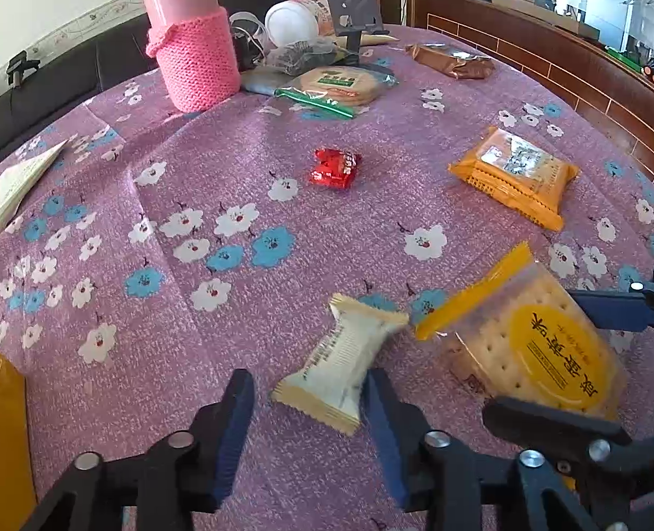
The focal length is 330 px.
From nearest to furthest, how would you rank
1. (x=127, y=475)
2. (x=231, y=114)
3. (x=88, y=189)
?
(x=127, y=475) < (x=88, y=189) < (x=231, y=114)

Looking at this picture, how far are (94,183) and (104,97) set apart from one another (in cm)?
27.3

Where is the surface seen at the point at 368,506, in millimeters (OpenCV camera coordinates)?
(16, 84, 92)

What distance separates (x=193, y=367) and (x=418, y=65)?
0.382 meters

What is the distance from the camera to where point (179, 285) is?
0.153 m

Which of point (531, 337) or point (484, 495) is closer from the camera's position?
point (484, 495)

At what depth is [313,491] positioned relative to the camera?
0.096 m

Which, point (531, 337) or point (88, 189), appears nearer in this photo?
point (531, 337)

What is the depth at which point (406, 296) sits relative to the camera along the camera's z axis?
0.482 ft

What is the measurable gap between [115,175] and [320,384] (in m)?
0.231

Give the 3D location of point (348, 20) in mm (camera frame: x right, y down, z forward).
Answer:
(27, -260, 274)

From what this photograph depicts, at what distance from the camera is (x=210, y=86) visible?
0.265 m

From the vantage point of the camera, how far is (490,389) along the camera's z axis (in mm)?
104

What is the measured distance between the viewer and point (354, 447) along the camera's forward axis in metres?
0.107

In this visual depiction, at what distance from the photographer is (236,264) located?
160mm

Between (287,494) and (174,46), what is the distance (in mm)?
329

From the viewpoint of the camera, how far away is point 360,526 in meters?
0.088

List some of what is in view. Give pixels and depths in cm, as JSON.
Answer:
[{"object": "cream snack packet", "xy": [343, 363], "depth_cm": 11.9}]
